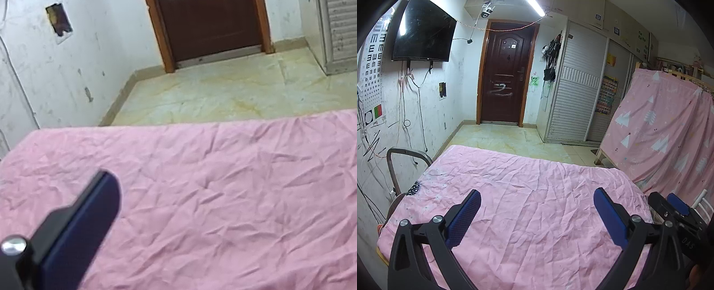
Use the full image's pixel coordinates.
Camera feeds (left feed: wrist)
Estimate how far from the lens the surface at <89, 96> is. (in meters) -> 2.075 m
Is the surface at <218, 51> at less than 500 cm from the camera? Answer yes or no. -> yes
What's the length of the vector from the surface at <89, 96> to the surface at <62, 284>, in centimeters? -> 209.0 cm
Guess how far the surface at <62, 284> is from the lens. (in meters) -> 0.082 m
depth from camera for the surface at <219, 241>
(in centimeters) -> 25.3 cm
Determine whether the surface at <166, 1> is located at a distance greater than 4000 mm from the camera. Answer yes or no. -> no
